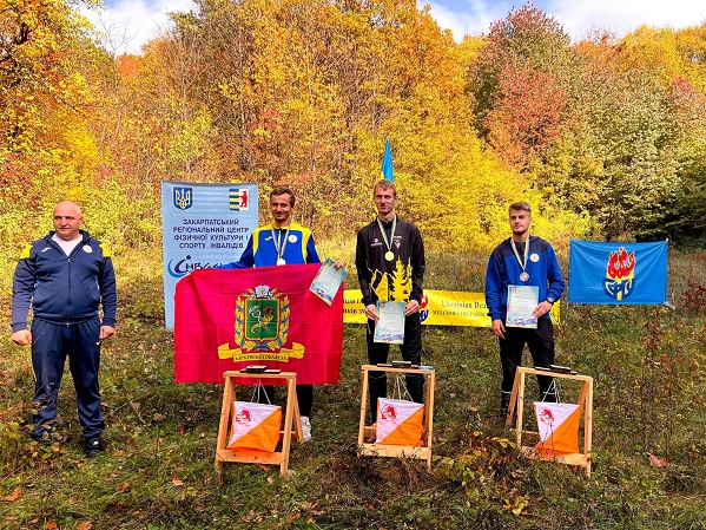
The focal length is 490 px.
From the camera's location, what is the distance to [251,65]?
19.7m

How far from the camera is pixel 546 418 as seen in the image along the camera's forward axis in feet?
12.5

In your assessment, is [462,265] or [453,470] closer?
[453,470]

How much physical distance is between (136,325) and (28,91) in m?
7.38

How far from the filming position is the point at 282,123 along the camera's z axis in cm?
1758

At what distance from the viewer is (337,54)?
753 inches

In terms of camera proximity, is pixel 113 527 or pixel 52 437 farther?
pixel 52 437

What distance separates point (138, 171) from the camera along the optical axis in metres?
17.0

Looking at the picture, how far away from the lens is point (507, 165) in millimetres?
24396

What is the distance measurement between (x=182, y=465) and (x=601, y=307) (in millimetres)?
8459

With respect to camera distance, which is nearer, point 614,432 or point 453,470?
point 453,470

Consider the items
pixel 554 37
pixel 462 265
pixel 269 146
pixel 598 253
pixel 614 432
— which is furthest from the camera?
pixel 554 37

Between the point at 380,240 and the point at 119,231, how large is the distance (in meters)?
11.6

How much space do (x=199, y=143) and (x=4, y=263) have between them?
26.8 ft

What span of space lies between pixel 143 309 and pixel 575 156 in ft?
79.0

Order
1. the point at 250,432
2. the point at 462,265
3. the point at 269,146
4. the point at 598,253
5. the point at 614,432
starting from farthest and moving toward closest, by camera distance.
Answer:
the point at 269,146, the point at 462,265, the point at 598,253, the point at 614,432, the point at 250,432

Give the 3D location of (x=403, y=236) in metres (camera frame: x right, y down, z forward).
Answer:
(0.45, -0.25, 4.27)

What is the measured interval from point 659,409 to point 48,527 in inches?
227

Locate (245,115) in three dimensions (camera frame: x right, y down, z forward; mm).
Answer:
(-4318, -6027, 19552)

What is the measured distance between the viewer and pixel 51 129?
13.4m

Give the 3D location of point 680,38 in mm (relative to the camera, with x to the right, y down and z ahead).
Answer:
(27249, -18821, 40340)

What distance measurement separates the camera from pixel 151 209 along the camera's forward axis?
1573 cm

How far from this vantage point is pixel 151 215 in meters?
16.2
